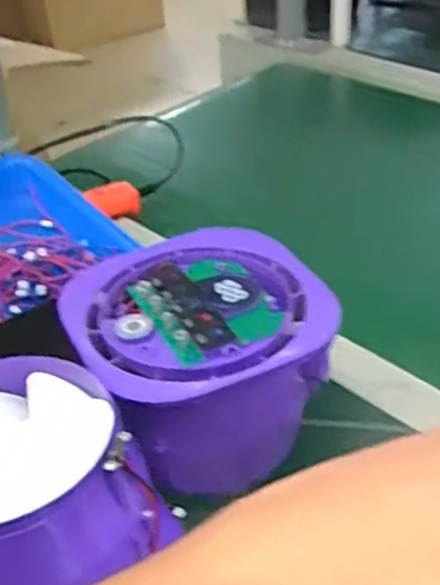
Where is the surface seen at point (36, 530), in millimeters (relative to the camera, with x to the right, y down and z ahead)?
(-79, 102, 309)

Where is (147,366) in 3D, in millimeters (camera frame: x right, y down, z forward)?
(-38, 39, 387)

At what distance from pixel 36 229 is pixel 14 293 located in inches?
3.27

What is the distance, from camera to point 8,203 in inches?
24.29

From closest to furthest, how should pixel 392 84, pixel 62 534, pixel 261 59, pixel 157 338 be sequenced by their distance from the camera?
pixel 62 534 < pixel 157 338 < pixel 392 84 < pixel 261 59

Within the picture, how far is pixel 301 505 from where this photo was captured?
185mm

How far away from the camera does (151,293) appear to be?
424 mm

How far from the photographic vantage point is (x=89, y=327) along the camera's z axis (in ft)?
1.343

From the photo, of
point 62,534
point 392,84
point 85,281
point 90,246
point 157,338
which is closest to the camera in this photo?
point 62,534

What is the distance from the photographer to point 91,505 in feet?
1.071

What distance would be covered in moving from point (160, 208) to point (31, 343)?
238 mm

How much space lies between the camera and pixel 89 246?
1.924 feet

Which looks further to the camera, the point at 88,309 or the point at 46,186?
the point at 46,186

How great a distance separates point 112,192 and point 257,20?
50.9cm

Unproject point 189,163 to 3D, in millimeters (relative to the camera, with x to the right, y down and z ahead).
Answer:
(-43, -175, 1067)

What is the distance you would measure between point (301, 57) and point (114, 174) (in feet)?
0.952

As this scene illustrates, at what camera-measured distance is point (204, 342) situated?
1.277ft

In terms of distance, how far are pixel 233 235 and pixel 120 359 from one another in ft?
0.404

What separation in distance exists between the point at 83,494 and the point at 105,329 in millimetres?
115

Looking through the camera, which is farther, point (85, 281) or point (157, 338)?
point (85, 281)

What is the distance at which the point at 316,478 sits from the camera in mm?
194

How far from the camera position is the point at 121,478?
335 mm

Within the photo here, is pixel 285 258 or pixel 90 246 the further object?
pixel 90 246
